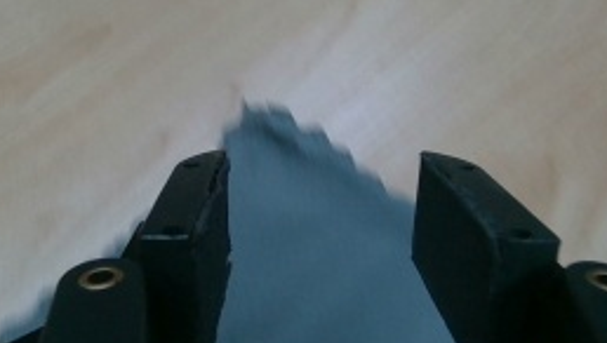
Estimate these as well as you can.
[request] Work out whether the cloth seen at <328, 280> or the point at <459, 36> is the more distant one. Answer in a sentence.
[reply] The point at <459, 36> is further away.
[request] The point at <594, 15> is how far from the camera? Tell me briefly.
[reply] Roughly 218mm.
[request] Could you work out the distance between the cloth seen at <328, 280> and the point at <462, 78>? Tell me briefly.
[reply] ~96mm
